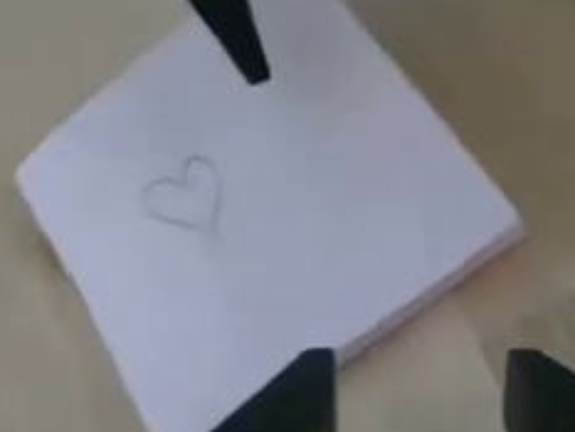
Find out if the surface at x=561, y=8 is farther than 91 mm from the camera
yes

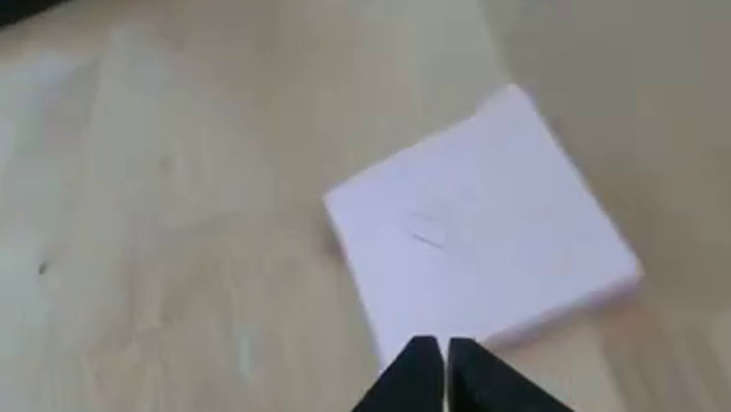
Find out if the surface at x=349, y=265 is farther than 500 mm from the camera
no

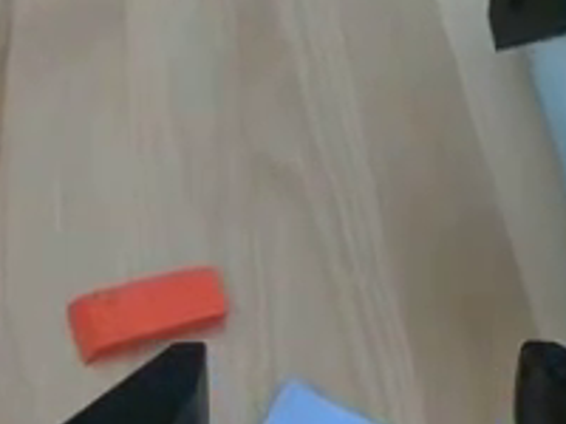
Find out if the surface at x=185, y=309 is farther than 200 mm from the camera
yes

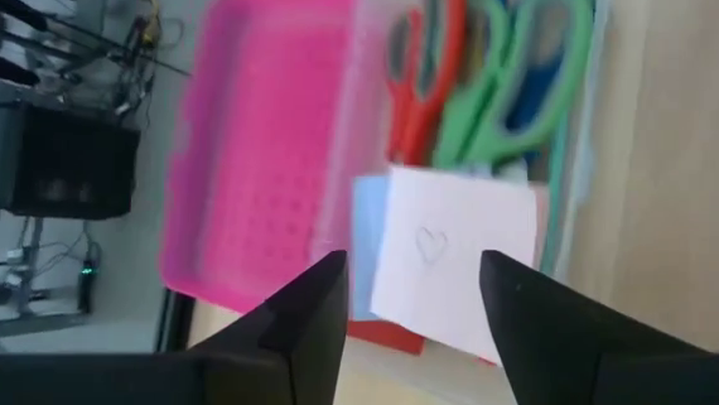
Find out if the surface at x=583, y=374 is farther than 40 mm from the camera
yes

